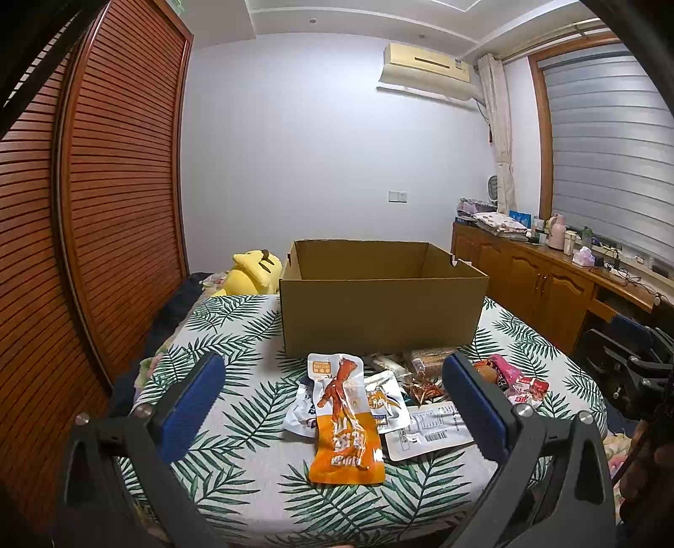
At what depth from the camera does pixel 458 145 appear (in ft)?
6.706

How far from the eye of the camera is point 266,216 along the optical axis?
6.836 ft

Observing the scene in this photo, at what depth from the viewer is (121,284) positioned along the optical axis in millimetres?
640

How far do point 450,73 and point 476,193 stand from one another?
1.228m

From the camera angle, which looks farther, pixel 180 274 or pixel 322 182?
pixel 322 182

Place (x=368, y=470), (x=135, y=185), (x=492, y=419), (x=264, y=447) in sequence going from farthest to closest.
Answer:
1. (x=135, y=185)
2. (x=264, y=447)
3. (x=368, y=470)
4. (x=492, y=419)

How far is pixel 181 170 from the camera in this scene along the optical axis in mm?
1829

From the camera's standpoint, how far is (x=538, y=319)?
49.73 inches

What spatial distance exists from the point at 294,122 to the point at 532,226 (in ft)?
6.945

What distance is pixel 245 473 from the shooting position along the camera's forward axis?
0.602 ft

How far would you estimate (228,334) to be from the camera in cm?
41.9

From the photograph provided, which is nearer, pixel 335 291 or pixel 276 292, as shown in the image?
pixel 335 291

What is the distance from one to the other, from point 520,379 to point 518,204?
2176mm

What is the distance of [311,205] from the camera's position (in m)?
2.105

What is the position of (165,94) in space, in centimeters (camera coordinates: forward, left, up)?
(73.3, 75.2, 82.3)

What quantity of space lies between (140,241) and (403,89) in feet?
7.630

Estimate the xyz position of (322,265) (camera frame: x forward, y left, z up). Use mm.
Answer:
(562, 29, 33)

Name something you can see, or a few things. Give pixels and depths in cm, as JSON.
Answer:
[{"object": "cardboard box", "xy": [381, 316], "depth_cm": 35.0}, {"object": "leaf-print bedspread", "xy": [236, 476], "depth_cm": 17.9}, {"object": "orange packet", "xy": [346, 425], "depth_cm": 22.8}]
